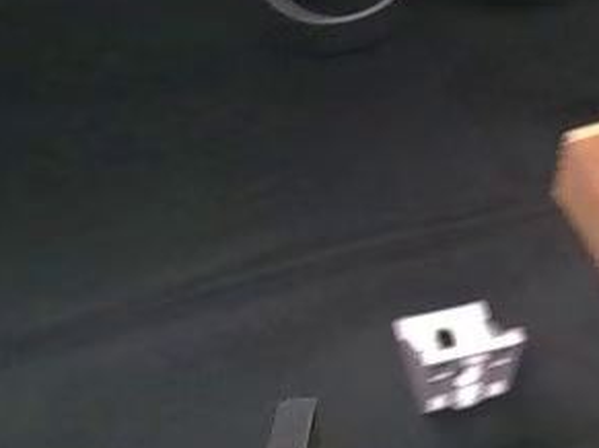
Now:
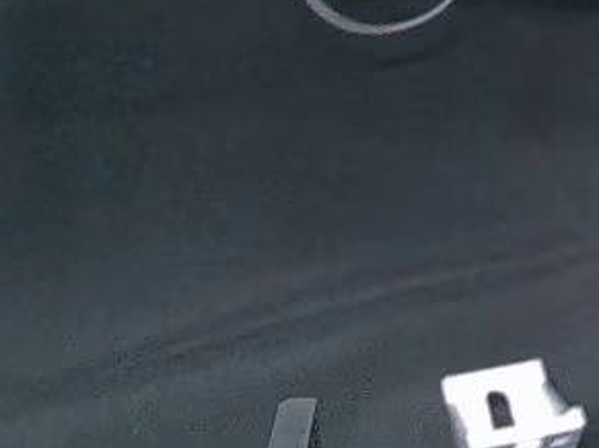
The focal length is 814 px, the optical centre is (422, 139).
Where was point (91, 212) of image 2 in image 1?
[66, 188]
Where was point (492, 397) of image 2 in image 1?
[440, 333]
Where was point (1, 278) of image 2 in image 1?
out of view
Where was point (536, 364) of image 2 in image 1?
[477, 306]
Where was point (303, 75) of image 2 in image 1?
[260, 65]
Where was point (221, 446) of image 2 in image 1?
[198, 385]
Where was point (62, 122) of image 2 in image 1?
[34, 108]
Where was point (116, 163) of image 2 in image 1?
[87, 144]
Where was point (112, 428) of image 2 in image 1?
[96, 373]
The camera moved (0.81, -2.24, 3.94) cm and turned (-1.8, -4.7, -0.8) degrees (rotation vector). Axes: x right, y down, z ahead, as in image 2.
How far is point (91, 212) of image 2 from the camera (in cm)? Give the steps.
In image 1: (66, 188)
Lens distortion: small
Without the rotation = (66, 188) rotated by (1.8, 4.7, 0.8) degrees = (143, 157)
Shift in y = 157 - 212 = -55 px
Pixels from centre = 157 - 139 = 18 px
Depth = (focal length * move down - pixels from centre * move ahead) / shift = (814 * (-2.24) - 18 * 3.94) / (-55) = (-1823.36 - 70.92) / (-55) = -1894.28 / (-55) = 34.4 cm
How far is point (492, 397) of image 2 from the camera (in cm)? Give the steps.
In image 1: (440, 333)
Lens distortion: small
Without the rotation = (440, 333) rotated by (1.8, 4.7, 0.8) degrees = (504, 308)
Shift in y = 308 - 397 = -89 px
Pixels from centre = 308 - 139 = 169 px
Depth = (focal length * move down - pixels from centre * move ahead) / shift = (814 * (-2.24) - 169 * 3.94) / (-89) = (-1823.36 - 665.86) / (-89) = -2489.22 / (-89) = 28.0 cm
